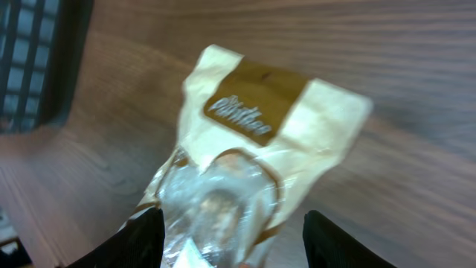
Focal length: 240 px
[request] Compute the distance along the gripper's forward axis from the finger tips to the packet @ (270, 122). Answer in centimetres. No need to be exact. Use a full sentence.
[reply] Ignoring sideways offset, the packet @ (270, 122) is ahead of the fingertips along the gripper's pointing direction by 9 centimetres.
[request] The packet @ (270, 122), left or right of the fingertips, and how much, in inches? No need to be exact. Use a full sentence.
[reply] The side-to-side move that centers the gripper on the packet @ (270, 122) is 1 inch right.
